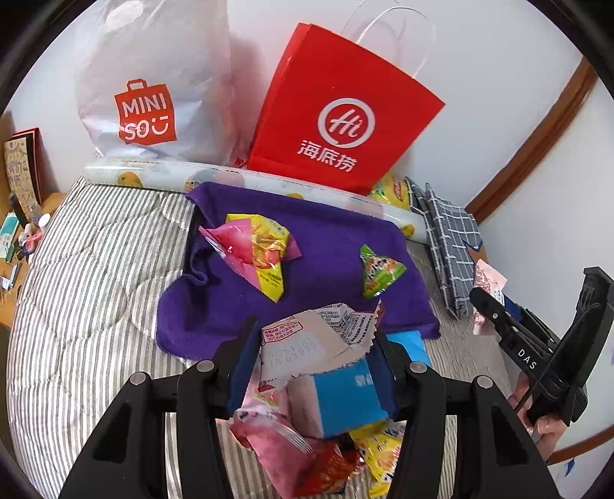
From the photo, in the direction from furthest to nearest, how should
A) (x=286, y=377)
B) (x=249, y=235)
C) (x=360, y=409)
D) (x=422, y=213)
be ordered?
(x=422, y=213), (x=249, y=235), (x=360, y=409), (x=286, y=377)

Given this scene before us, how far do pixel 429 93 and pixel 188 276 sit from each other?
0.387 meters

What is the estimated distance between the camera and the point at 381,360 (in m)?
0.081

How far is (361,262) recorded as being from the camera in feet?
1.187

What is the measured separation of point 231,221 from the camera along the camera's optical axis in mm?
228

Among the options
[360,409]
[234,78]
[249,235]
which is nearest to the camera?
[360,409]

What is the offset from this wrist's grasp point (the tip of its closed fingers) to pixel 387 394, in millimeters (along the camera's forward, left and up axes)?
(-61, -26, -11)

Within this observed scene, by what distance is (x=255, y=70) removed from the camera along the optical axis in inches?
11.42

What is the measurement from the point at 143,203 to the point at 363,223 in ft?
1.139

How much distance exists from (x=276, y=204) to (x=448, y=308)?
0.373 meters

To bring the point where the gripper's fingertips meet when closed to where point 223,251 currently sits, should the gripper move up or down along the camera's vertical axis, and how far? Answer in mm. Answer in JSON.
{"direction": "up", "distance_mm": 44}

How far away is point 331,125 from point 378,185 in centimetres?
19.2

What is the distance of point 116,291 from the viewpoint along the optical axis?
18.5cm

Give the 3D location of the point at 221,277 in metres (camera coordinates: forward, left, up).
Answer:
(0.250, 0.102, -0.018)

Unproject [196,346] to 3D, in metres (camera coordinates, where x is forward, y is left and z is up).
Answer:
(0.175, 0.099, -0.073)

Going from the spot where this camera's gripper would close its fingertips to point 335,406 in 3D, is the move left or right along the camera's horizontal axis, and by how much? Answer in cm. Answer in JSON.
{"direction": "right", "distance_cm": 1.9}

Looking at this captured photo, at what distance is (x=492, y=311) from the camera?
172mm

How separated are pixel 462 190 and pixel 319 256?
0.571 meters

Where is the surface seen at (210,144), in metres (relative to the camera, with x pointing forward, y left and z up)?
(0.280, 0.144, 0.165)

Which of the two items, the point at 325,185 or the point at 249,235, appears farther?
the point at 325,185

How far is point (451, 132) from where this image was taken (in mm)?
431

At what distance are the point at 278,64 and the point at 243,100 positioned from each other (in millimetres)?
92

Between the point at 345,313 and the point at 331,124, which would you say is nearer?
the point at 345,313

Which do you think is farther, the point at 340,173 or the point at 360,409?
the point at 340,173

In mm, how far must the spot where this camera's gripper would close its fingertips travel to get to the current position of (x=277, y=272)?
119

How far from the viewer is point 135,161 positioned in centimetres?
23.5

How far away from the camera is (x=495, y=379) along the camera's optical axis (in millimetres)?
357
